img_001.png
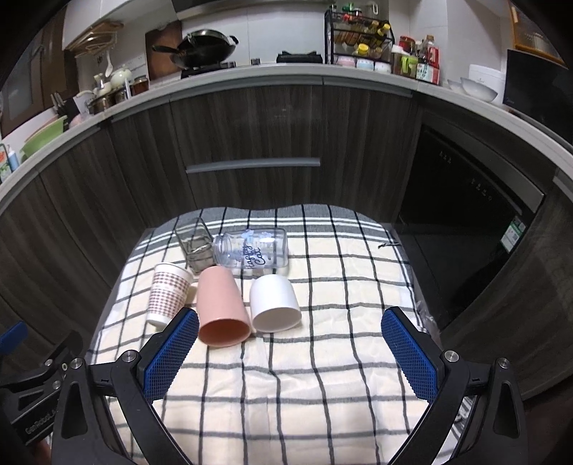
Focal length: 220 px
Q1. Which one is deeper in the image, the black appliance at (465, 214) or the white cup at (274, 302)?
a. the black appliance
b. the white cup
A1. a

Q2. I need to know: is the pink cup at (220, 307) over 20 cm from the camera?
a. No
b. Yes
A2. b

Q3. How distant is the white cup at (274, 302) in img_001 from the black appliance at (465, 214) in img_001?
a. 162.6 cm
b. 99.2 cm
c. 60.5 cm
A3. c

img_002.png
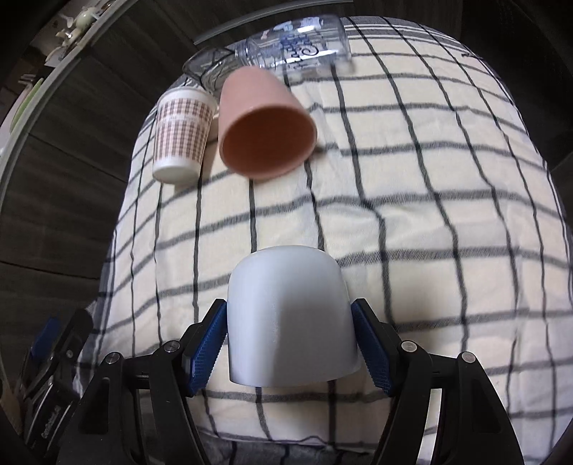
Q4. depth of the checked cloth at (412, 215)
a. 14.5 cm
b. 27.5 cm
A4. a

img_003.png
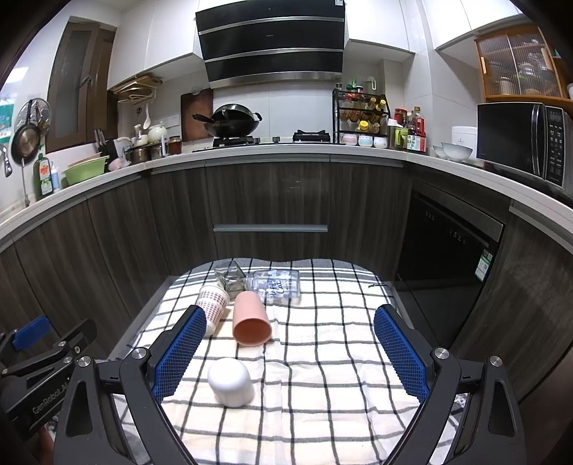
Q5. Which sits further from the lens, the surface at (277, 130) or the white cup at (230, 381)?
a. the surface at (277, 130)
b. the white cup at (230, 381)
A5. a

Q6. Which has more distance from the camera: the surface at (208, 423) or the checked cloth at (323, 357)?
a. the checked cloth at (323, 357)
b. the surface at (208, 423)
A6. a

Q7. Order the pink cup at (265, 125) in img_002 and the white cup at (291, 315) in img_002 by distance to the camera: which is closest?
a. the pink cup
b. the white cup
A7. b

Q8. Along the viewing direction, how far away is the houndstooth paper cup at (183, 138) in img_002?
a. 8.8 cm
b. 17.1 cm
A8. b

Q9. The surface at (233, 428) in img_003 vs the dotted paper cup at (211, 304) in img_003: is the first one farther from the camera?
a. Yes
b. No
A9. b

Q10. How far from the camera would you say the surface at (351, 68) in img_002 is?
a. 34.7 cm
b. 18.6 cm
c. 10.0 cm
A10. b

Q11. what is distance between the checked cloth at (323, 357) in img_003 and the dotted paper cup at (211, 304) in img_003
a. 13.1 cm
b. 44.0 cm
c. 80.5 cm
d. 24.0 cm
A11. d

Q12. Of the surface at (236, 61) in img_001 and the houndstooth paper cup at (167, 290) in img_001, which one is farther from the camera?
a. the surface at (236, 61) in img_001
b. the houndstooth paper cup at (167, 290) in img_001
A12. a

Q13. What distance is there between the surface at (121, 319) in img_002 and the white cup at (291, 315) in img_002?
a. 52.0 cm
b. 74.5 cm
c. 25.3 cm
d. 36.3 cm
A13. c

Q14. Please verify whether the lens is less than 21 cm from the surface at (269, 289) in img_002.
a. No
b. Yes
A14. b

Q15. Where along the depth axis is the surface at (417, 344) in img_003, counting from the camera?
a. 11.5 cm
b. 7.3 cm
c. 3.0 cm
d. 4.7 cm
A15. b

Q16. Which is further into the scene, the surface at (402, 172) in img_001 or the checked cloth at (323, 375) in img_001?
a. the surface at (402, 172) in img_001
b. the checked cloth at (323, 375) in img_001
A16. a

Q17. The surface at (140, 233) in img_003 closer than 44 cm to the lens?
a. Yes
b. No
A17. b

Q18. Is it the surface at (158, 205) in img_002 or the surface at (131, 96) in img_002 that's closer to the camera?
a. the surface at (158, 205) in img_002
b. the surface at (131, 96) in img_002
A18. a

